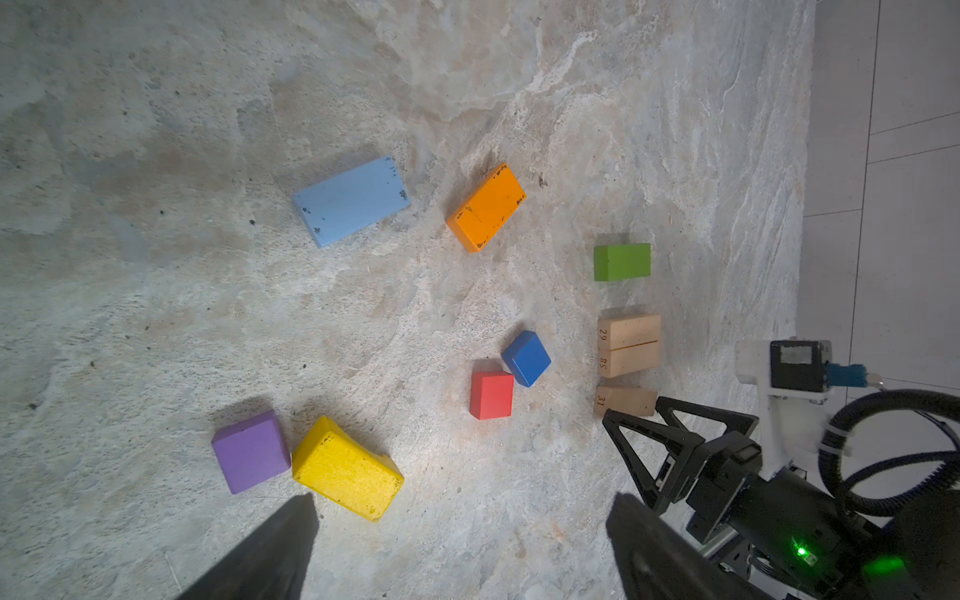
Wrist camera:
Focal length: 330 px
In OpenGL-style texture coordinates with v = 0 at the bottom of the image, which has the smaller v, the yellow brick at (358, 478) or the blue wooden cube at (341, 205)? The yellow brick
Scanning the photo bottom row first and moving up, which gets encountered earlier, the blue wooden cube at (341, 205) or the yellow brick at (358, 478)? The yellow brick
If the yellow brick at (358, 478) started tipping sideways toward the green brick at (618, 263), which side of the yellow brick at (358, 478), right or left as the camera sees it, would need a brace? Right
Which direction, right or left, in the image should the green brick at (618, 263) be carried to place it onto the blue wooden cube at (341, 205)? Left
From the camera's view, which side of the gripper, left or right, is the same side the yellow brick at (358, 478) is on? Left
